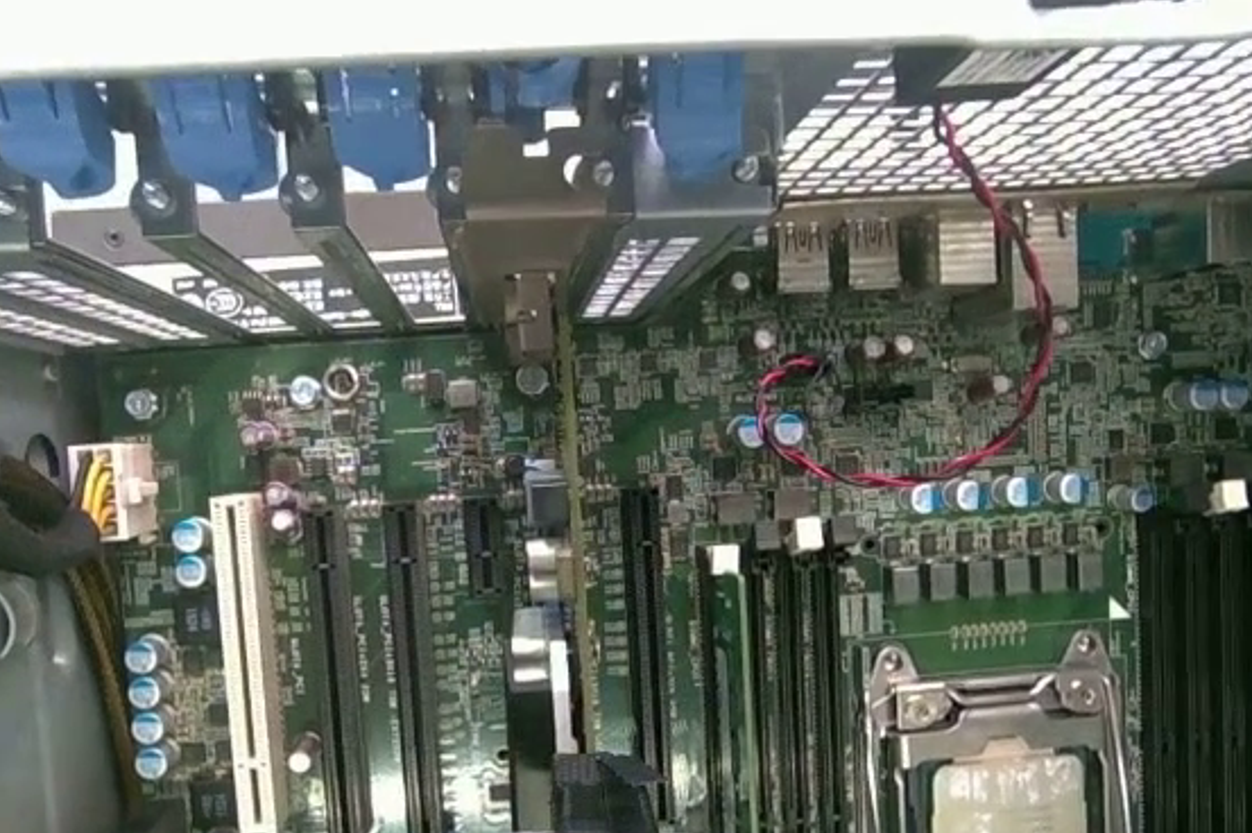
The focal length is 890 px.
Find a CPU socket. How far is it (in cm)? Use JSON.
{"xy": [995, 768], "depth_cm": 24.0}
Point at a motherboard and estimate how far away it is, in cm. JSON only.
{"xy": [893, 677], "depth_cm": 24.1}
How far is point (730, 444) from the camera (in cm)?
23.6
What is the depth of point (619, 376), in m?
0.235
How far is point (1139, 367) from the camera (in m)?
0.243
